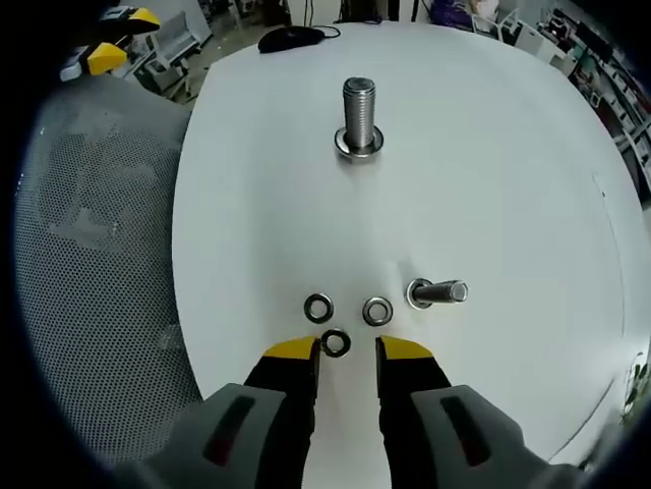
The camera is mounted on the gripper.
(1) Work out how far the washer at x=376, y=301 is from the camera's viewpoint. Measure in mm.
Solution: 132
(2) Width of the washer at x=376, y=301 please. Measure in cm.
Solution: 2.0
